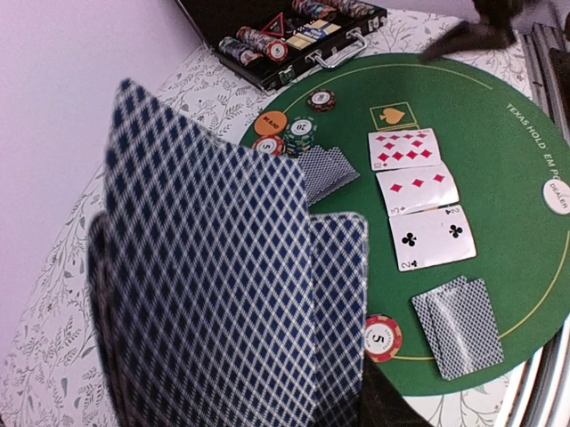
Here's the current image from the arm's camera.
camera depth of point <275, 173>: 7 cm
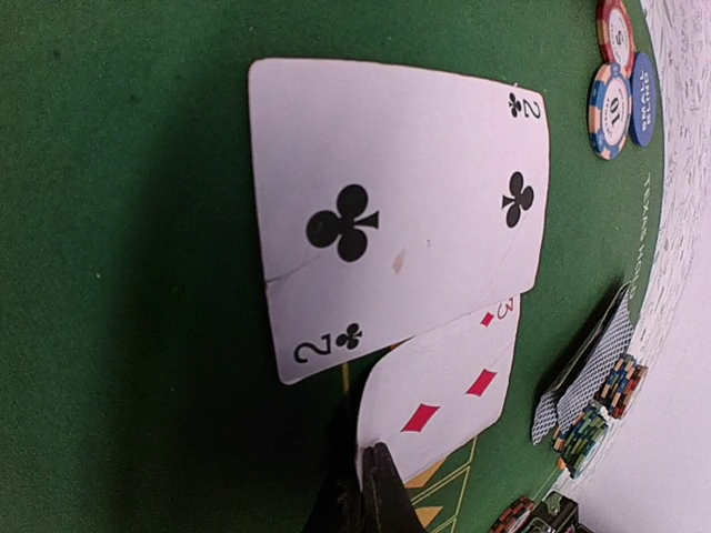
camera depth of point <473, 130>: 8 cm
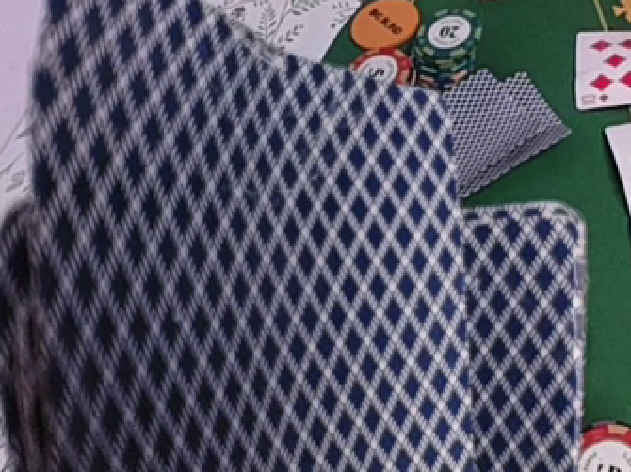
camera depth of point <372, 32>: 42 cm
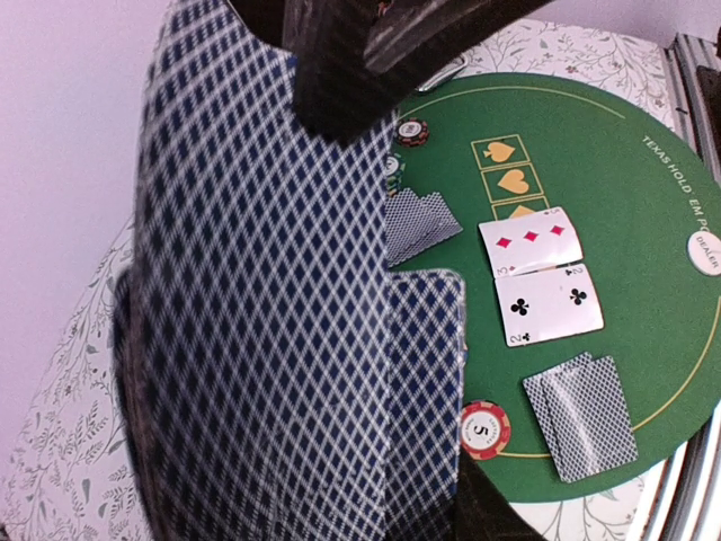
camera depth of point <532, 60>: 45 cm
